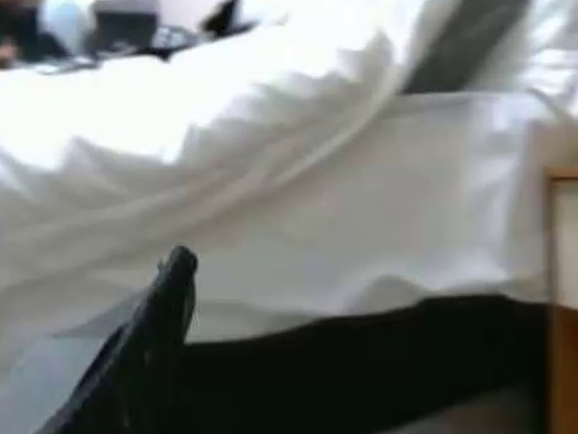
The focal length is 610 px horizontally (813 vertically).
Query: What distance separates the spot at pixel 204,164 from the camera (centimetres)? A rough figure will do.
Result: about 65 cm
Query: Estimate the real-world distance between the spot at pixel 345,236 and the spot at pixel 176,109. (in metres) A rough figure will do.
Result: about 0.22 m
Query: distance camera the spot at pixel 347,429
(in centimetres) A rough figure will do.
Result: about 77 cm
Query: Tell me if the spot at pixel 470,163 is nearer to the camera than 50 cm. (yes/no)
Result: no
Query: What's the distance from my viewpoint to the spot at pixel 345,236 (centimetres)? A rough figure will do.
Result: about 73 cm
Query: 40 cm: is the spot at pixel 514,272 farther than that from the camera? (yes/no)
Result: yes
